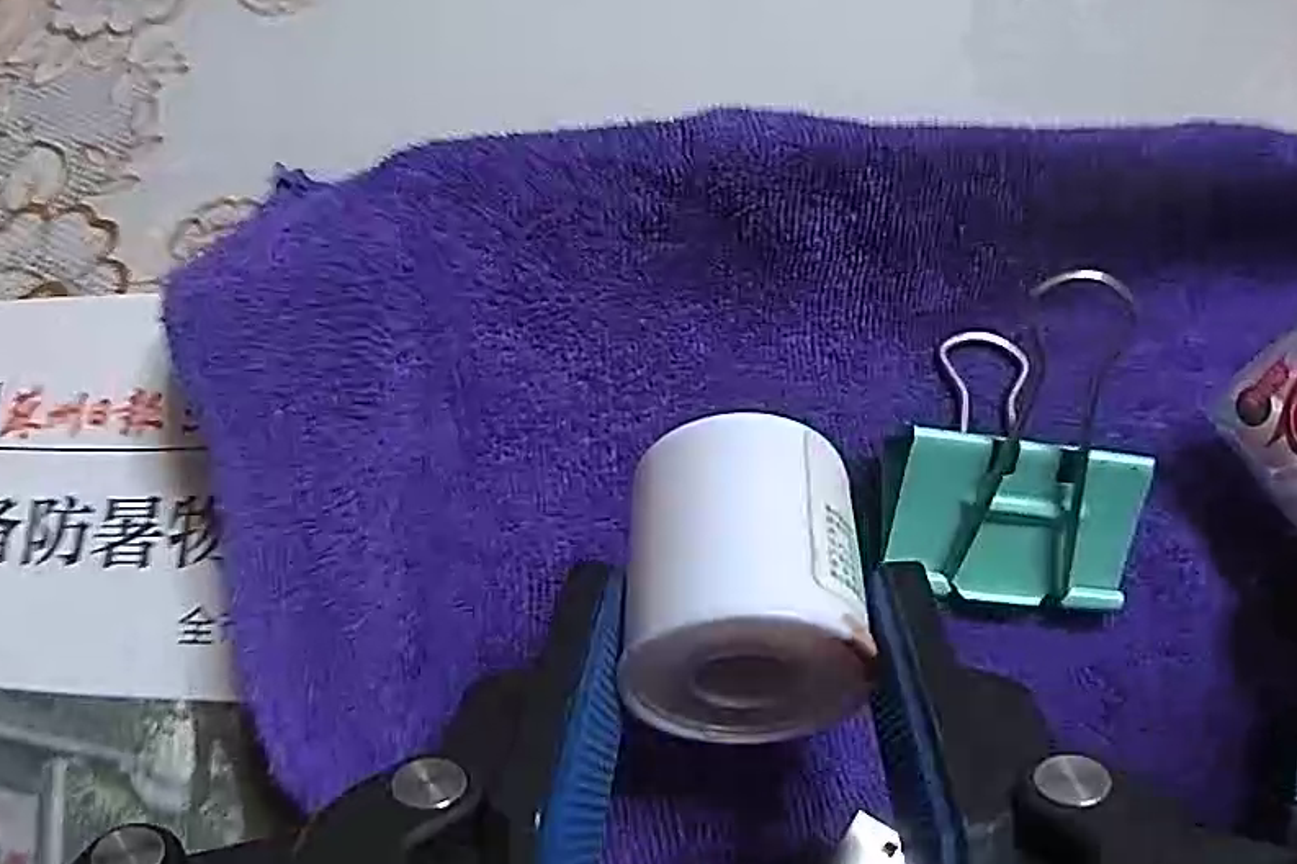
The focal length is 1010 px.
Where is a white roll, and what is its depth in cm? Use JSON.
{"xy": [746, 621], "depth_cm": 10.1}
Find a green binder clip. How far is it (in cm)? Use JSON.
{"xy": [1001, 517], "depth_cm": 14.8}
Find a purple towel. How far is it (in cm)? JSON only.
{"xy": [437, 355], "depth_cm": 13.5}
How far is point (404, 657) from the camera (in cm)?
10.7
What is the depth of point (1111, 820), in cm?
7.0
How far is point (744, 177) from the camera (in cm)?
15.9
